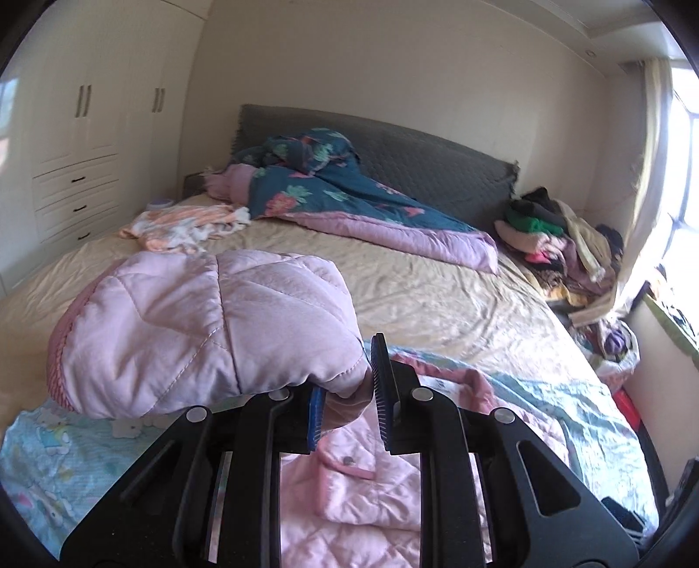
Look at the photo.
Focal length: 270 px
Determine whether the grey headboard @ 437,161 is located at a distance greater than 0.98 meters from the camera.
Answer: Yes
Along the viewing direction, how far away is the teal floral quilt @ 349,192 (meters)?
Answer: 1.310 meters
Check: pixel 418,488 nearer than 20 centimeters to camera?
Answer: No
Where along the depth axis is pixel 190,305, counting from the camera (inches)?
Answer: 4.0 inches
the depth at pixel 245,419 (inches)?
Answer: 2.5 inches
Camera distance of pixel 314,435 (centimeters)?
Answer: 6.8 centimeters
